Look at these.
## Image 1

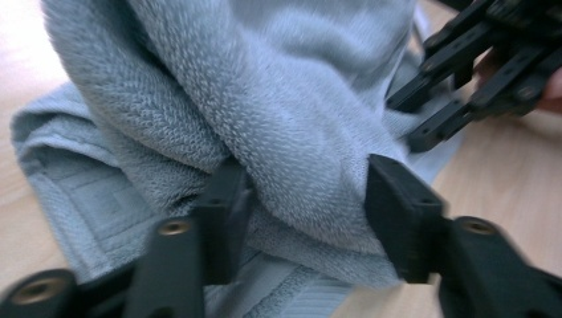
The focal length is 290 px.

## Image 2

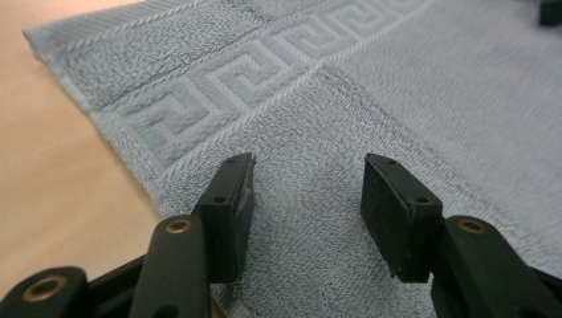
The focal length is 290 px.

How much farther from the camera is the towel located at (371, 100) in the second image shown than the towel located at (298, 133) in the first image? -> 2.8 in.
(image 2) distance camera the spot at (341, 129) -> ~5.5 in.
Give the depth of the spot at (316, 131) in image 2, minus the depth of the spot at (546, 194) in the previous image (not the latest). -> -3.7 in.
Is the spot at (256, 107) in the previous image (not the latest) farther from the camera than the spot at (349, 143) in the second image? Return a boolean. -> False
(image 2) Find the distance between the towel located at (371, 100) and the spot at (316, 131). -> ~1.9 in.
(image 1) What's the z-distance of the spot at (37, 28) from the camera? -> ~8.1 in.
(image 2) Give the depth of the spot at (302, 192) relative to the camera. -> ~4.3 in.
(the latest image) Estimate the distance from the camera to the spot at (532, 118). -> ~6.9 in.
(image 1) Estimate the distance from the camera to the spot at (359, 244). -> ~4.0 in.
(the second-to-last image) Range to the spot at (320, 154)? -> ~3.6 in.
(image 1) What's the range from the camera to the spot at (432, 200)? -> ~2.8 in.
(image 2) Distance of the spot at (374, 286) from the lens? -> ~3.6 in.
